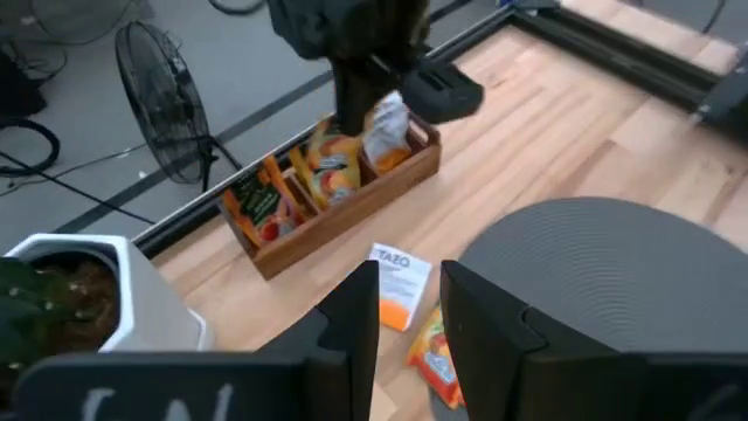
What's the range from the camera to the sachet at (388, 123) (mm)? Number only.

427

my fingertips and the tray at (350, 223): how far apart (mm)? Number only.

318

What is the vertical displacement of the sachet at (388, 123) from the gripper axis in the end effector's frame (mm)? Number only. Positive means down.

-6

